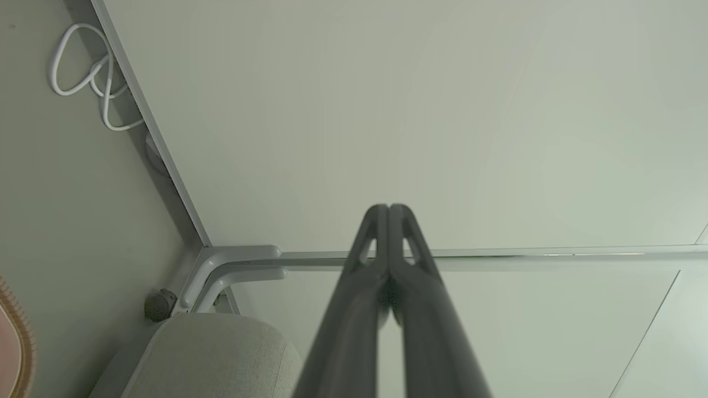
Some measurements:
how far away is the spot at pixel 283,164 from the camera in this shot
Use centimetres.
79 cm.
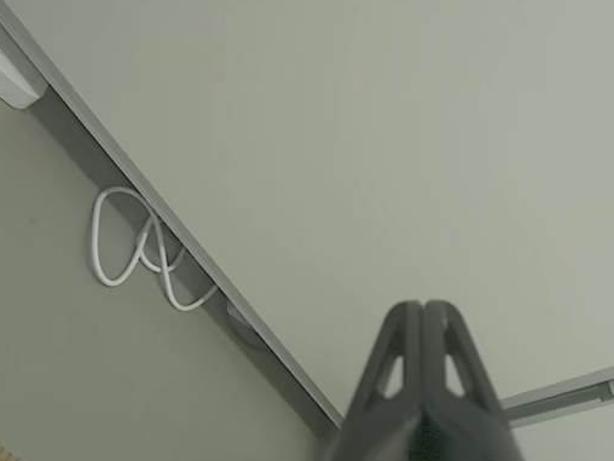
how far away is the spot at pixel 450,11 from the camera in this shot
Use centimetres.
61 cm.
